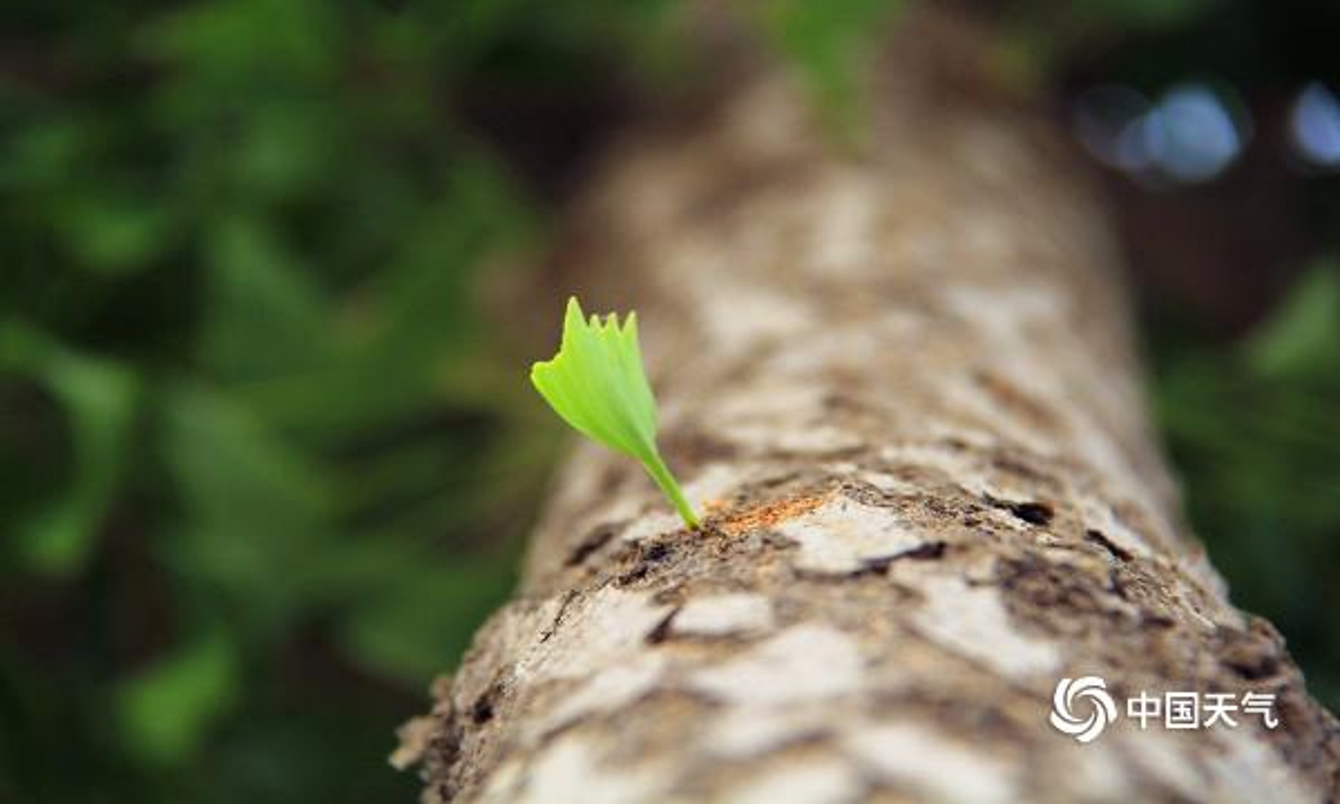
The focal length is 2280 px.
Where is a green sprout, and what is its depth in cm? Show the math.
Location: (608, 394)
Endpoints: (563, 316), (695, 528)
Apparent size = √((695 − 563)² + (528 − 316)²) = 250 px
Real size ≈ 3.0 cm
Depth = focal length × real size ÷ apparent size = 2280 × 3.0 ÷ 250 = 27.4 cm
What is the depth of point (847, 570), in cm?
26.9
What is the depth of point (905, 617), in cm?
25.8
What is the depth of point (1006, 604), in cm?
26.3
